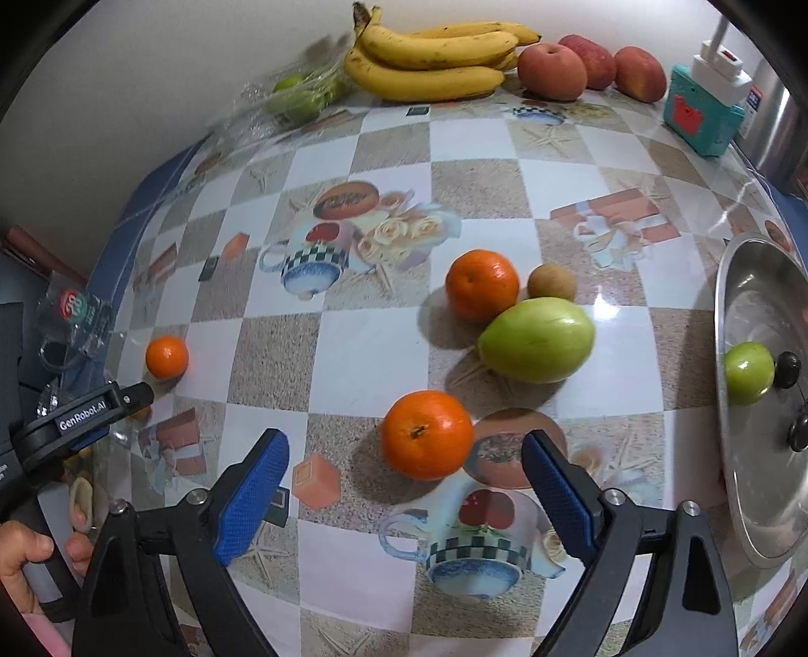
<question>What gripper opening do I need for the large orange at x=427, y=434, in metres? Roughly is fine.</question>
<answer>0.04 m</answer>
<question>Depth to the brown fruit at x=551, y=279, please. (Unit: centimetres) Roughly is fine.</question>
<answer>14 cm</answer>
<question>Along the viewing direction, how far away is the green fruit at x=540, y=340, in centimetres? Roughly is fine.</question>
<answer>12 cm</answer>
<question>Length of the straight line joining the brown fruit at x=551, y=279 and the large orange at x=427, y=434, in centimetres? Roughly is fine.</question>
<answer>9 cm</answer>
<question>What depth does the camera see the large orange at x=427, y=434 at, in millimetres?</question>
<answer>118 mm</answer>
